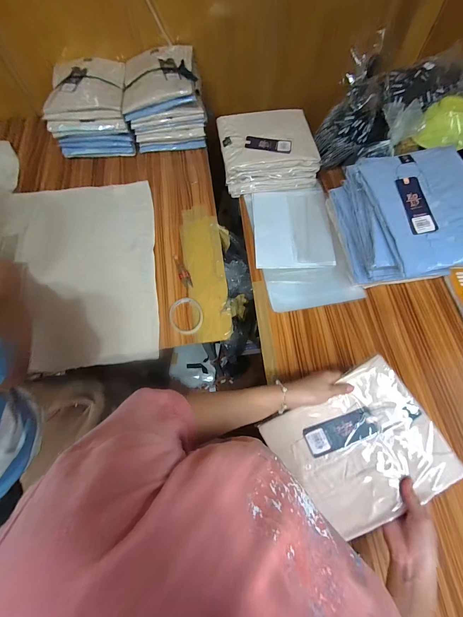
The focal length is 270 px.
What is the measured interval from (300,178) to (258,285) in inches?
13.61

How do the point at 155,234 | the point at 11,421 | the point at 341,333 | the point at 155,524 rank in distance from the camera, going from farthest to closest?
the point at 155,234, the point at 341,333, the point at 11,421, the point at 155,524

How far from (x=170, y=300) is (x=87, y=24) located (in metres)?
0.905

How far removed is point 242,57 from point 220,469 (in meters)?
1.193

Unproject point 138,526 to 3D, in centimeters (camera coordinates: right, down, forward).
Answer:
(-4.9, 11.5, 14.0)

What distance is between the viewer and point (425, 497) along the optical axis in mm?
408

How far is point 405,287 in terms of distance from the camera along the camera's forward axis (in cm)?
66.1

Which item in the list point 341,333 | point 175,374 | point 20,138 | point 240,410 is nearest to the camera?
point 240,410

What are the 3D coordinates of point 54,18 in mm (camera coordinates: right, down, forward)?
(-528, -866, 791)

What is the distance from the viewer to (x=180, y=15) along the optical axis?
0.786 m

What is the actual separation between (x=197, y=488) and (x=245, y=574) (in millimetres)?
54

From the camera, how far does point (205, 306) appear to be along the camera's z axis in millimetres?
652

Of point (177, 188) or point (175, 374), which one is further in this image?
point (175, 374)

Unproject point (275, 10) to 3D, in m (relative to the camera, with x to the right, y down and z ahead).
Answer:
(0.132, -0.904, 0.804)

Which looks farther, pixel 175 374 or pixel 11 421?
pixel 175 374

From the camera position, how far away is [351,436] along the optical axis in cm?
45.6

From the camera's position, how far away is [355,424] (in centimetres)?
45.7

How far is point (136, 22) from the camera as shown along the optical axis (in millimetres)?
813

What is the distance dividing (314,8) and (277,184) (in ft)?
1.834

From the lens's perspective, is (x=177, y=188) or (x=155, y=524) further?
(x=177, y=188)

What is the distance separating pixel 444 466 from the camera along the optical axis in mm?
419

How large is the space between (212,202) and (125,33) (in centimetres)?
61.1

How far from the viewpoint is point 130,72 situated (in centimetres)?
80.6
